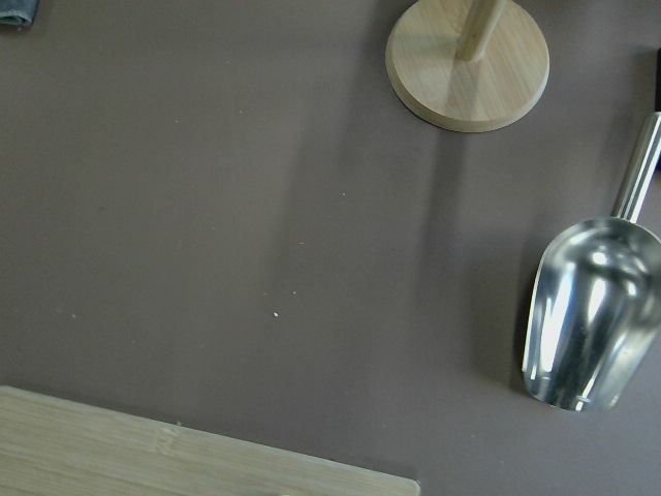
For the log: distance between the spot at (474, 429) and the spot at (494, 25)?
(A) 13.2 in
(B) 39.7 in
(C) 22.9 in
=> (A)
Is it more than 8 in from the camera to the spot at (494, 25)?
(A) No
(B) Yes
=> (B)
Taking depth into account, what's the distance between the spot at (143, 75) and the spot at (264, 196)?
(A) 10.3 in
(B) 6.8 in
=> (B)
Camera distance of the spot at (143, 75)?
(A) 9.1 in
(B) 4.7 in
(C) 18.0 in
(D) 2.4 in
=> (C)
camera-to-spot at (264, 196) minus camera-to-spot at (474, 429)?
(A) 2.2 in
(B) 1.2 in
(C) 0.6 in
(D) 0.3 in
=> (A)
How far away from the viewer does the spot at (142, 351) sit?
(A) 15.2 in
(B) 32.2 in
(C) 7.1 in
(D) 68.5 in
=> (A)
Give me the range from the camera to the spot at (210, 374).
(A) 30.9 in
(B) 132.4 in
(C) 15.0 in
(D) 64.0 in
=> (C)
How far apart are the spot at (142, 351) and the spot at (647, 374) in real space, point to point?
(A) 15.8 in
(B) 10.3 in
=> (A)
